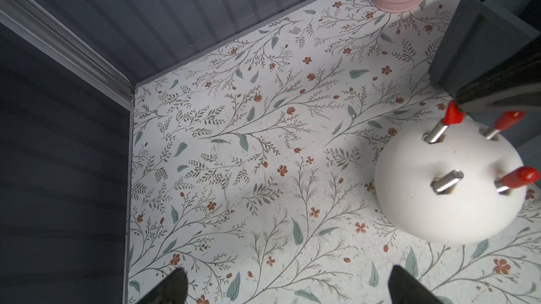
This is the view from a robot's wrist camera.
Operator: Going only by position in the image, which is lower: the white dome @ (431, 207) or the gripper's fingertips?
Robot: The gripper's fingertips are lower in the image.
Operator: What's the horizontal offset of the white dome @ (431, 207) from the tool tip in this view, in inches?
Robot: Best guess: 4.9 inches to the right.
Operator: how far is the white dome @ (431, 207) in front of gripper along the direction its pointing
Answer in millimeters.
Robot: 73 millimeters from the fingertips.
